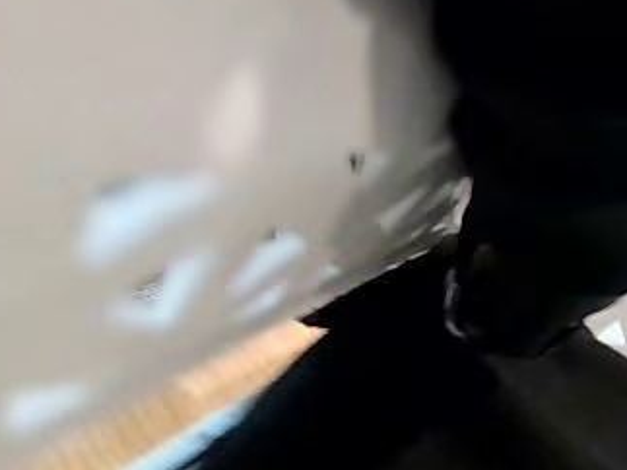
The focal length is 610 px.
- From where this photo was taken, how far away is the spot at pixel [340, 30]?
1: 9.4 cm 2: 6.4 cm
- 2
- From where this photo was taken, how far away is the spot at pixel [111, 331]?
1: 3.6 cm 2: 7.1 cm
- 2
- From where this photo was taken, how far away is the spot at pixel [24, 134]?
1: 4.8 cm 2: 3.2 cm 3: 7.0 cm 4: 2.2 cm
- 1
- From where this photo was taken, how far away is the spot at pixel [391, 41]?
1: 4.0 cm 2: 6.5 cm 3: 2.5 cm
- 2
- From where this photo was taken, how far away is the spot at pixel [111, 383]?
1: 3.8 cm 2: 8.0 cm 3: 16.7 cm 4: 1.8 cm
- 2
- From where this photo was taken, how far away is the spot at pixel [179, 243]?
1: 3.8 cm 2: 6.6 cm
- 2
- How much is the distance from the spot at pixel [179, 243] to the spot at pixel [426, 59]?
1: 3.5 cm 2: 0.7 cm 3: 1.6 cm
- 1
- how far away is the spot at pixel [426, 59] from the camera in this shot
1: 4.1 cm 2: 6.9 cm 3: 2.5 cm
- 2
